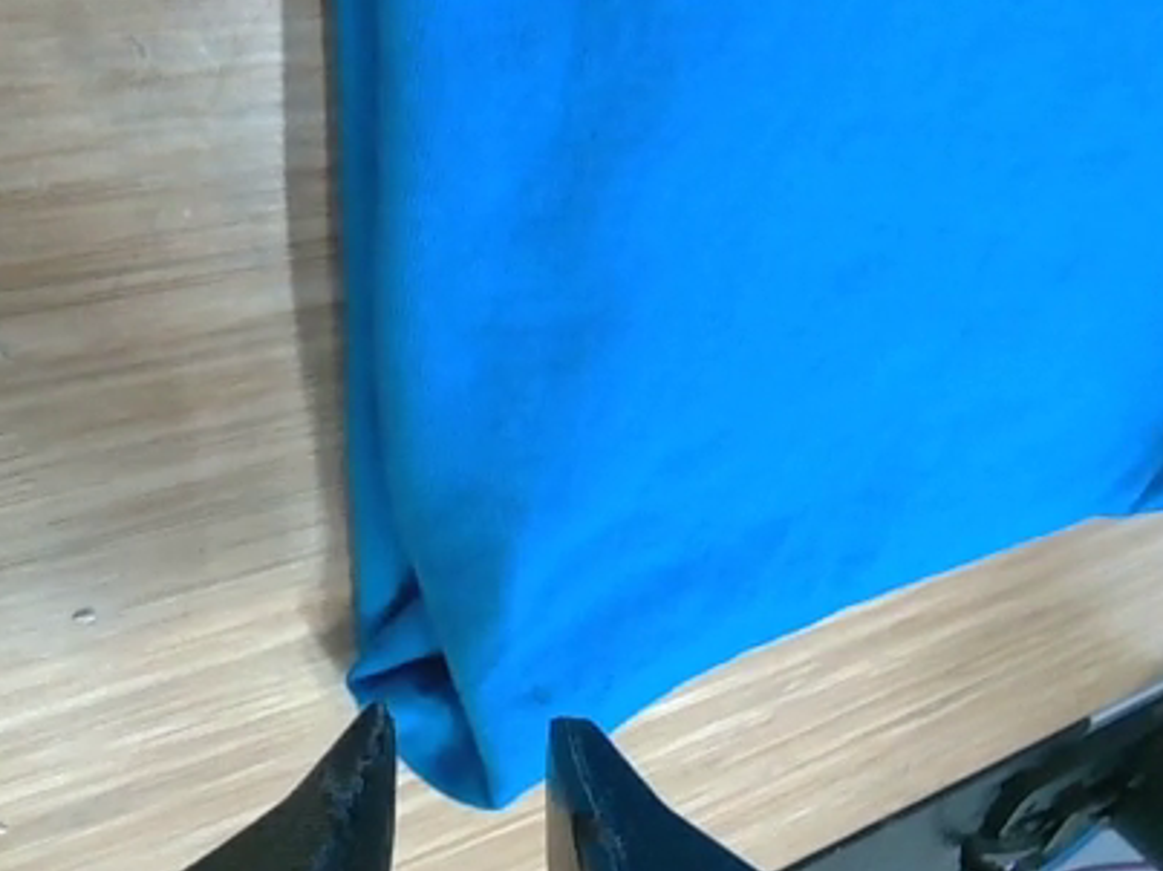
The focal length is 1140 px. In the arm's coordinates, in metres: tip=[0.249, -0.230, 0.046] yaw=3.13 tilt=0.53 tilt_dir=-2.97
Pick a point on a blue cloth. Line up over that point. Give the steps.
Blue cloth: pixel (809, 237)
Spot straight below the gripper: (372, 585)
Offset right in the image ≈ 0.067 m
Offset up in the image ≈ 0.043 m
Image right, in the arm's axes = (cos(yaw), sin(yaw)) = (cos(3.13), sin(3.13)) = (-1.000, 0.012)
Image up, in the arm's axes = (-sin(yaw), cos(yaw)) = (-0.012, -1.000)
Move = offset right · image right + offset up · image up = 0.067 · (-1.000, 0.012) + 0.043 · (-0.012, -1.000) = (-0.068, -0.042) m
New position = tip + move = (0.249, -0.230) + (-0.068, -0.042) = (0.181, -0.272) m
Length of the move = √((-0.068)² + (-0.042)²) = 0.080 m
Lined up before moving (within 0.02 m)? 0.080 ≥ 0.02, so no
